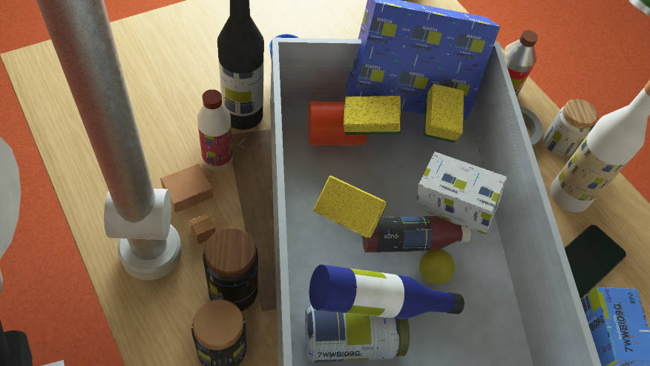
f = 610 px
<question>distance from camera to the box at 187,187 (m)? Digits only.</question>
<answer>1.015</answer>
<question>Guess how far point 591,58 is from the lens. (Unit: m) Digits only.</question>
<answer>2.298</answer>
<question>what is the distance from camera to point 601,113 minus the distance to the phone at 592,257
(Unit: m) Digits only.</question>
<answer>1.109</answer>
